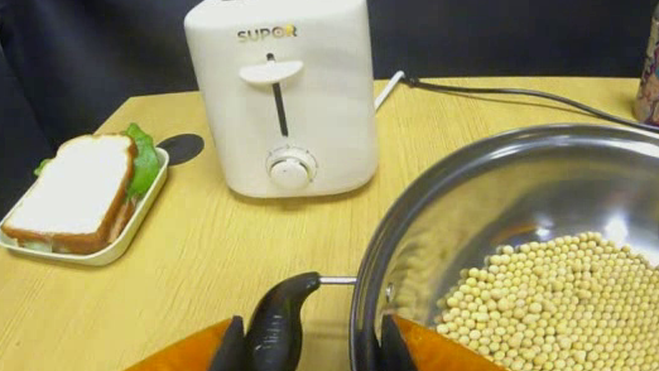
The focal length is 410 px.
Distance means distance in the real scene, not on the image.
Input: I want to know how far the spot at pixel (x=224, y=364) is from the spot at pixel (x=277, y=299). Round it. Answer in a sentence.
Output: Measured point to point, the spot at pixel (x=224, y=364) and the spot at pixel (x=277, y=299) are 0.04 meters apart.
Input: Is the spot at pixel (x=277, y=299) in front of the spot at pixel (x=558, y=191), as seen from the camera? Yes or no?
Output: yes
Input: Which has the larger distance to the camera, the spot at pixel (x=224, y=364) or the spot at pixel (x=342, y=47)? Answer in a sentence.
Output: Between the spot at pixel (x=224, y=364) and the spot at pixel (x=342, y=47), the object deeper in the scene is the spot at pixel (x=342, y=47).
